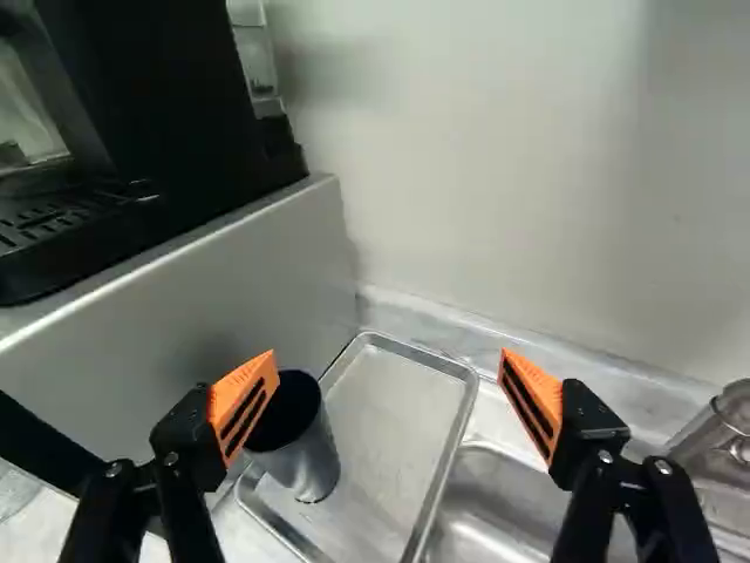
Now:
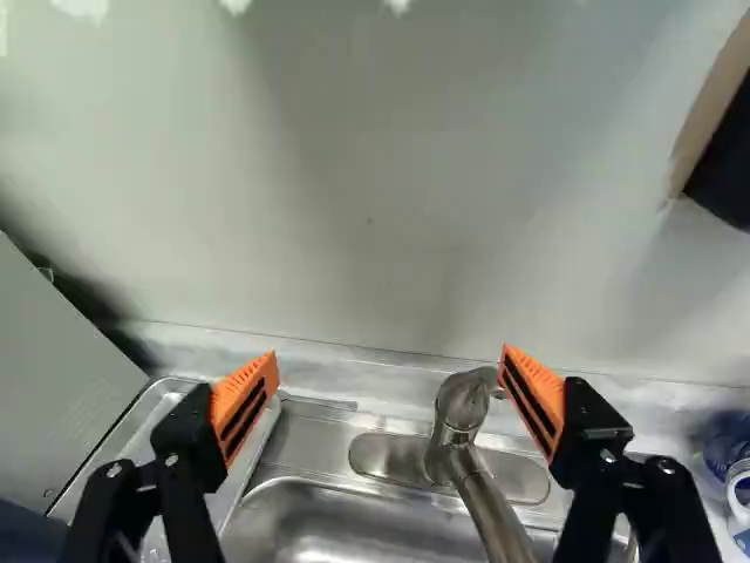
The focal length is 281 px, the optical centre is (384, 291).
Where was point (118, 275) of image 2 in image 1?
[370, 237]
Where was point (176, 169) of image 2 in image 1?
[497, 153]
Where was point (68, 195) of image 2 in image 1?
[375, 166]
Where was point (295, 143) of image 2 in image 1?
[639, 140]
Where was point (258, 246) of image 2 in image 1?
[530, 229]
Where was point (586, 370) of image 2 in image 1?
out of view
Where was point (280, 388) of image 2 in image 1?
[468, 365]
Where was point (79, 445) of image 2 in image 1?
[320, 365]
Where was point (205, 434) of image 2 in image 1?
on the gripper
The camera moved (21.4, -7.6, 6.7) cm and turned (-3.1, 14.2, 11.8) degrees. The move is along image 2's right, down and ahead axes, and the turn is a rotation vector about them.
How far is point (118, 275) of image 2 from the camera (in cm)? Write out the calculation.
Match in image 1: (370, 237)
Lens distortion: small
With the camera's turn undone = (370, 237) rotated by (3.1, -14.2, -11.8) degrees = (284, 230)
Parallax in x = 284 - 118 = 166 px
Pixels from centre = 284 - 384 = -100 px
Depth = (focal length * move right - pixels from centre * move ahead) / parallax = (281 * 21.4 - (-100) * 6.7) / 166 = (6013.4 - (-670)) / 166 = 6683.4 / 166 = 40.3 cm
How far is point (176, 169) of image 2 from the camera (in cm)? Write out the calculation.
Match in image 1: (497, 153)
Lens distortion: small
With the camera's turn undone = (497, 153) rotated by (3.1, -14.2, -11.8) degrees = (394, 129)
Parallax in x = 394 - 176 = 218 px
Pixels from centre = 394 - 384 = 10 px
Depth = (focal length * move right - pixels from centre * move ahead) / parallax = (281 * 21.4 - 10 * 6.7) / 218 = (6013.4 - 67) / 218 = 5946.4 / 218 = 27.3 cm
